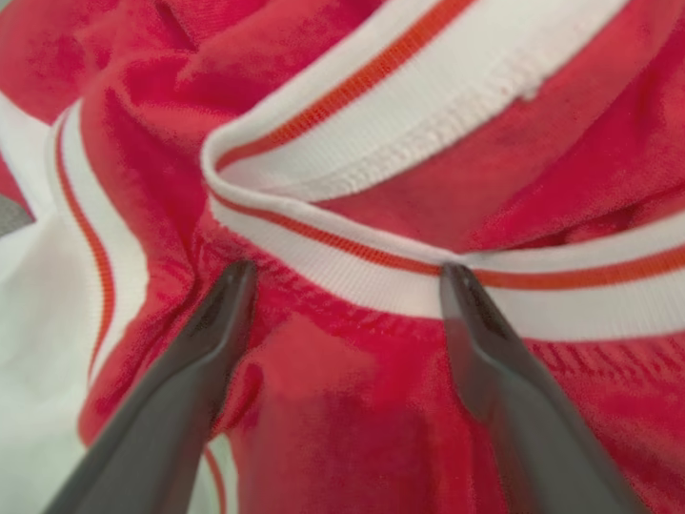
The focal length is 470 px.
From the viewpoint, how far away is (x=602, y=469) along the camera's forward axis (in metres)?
0.066

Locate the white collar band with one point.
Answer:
[444,68]

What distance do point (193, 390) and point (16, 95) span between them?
0.116 m

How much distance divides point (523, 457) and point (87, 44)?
0.490 ft

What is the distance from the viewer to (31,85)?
0.133 metres

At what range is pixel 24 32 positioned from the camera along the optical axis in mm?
134

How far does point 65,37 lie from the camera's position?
0.134 m

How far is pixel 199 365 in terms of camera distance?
0.079 metres

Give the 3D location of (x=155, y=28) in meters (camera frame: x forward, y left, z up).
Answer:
(0.121, 0.050, 0.061)

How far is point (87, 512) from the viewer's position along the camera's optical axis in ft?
0.186

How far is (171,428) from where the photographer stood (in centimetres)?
7.0

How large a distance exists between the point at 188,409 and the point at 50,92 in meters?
0.112

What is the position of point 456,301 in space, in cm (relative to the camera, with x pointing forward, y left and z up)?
(9.6, -2.3, -0.9)

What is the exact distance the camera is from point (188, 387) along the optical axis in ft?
0.247
